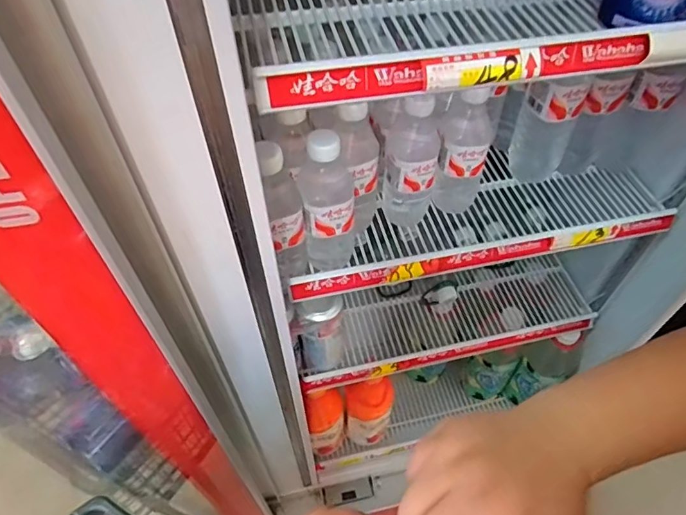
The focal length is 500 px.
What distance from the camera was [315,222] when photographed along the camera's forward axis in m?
0.521

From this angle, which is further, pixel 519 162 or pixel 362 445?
pixel 362 445

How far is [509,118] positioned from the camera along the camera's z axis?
666mm

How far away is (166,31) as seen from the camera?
271 millimetres

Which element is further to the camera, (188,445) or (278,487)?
(278,487)

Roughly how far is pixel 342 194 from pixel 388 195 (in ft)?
0.338

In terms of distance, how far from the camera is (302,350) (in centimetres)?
72.7

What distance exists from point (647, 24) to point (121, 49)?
1.305 ft

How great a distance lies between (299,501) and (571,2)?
94.9cm

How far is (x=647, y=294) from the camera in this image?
0.907 meters

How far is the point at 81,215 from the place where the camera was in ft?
0.899

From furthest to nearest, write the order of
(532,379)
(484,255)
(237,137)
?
(532,379)
(484,255)
(237,137)

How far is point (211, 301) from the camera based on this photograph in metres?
0.458

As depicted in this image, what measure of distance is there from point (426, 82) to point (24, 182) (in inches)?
10.68

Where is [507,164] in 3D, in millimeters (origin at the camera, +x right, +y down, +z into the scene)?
(233, -132, 700)

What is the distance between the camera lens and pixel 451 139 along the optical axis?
22.44 inches

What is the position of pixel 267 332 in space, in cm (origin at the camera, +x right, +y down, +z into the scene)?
(-7.8, 7.8, 52.2)

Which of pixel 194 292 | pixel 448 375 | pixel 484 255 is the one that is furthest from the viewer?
pixel 448 375

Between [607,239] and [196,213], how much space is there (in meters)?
0.505

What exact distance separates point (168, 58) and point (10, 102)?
8.8cm

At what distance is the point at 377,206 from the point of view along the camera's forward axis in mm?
639

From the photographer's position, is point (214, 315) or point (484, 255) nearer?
point (214, 315)

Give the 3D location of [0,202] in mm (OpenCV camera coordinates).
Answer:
(-172, -28, 261)
